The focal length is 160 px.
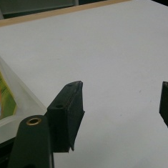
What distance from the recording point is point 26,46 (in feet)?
1.05

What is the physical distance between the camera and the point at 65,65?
0.27m

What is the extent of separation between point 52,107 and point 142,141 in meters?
0.14

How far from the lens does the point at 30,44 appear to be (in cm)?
32.2

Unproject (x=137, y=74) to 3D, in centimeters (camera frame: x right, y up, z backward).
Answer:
(9.1, 1.7, -25.4)

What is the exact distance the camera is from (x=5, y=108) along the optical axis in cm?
17.9

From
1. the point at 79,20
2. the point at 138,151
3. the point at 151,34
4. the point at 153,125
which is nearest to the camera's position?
the point at 138,151

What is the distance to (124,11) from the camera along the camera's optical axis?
46.0cm

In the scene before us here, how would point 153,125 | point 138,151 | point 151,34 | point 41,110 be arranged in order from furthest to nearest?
point 151,34 → point 41,110 → point 153,125 → point 138,151

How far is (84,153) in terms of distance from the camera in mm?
166

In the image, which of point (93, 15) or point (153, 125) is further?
point (93, 15)

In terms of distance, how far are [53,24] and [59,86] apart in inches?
8.37

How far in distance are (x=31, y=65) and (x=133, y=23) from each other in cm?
28.5

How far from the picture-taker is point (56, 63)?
279 mm

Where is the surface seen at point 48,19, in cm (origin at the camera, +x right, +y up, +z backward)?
(-8.6, 16.2, -40.7)

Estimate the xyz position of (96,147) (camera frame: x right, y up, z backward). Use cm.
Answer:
(1.4, -7.0, -16.9)

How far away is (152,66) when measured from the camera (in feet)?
0.87

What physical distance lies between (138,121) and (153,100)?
0.05 m

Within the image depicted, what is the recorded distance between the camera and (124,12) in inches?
17.74

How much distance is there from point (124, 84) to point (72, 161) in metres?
0.13

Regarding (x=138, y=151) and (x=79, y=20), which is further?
(x=79, y=20)

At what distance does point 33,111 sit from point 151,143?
0.492 feet
